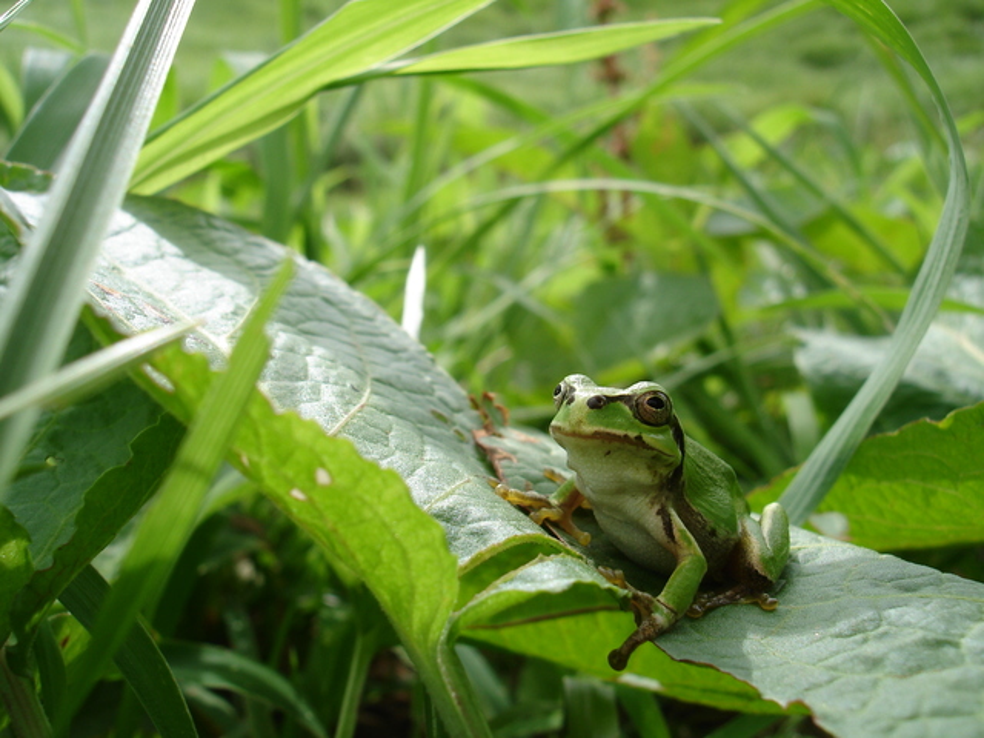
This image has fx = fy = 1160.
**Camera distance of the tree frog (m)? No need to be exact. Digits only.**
0.12

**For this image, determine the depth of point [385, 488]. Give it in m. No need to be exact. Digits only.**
0.09

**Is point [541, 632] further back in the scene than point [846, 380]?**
No

